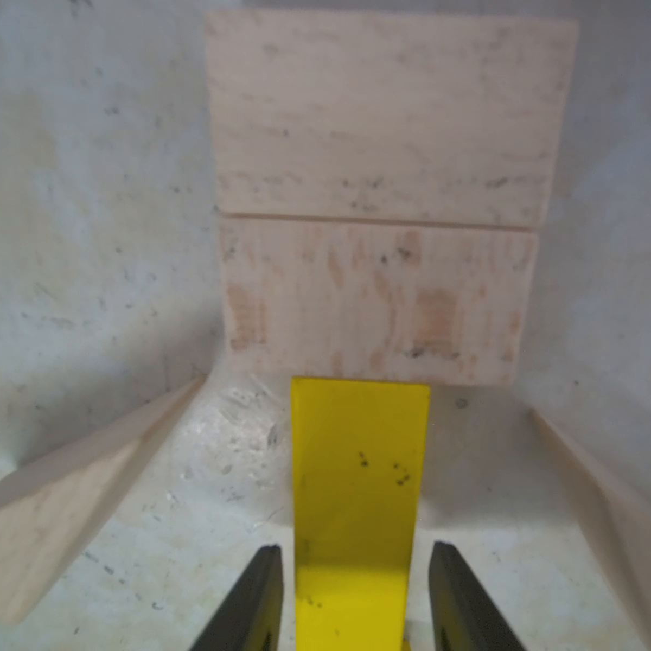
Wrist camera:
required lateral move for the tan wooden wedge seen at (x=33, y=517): left
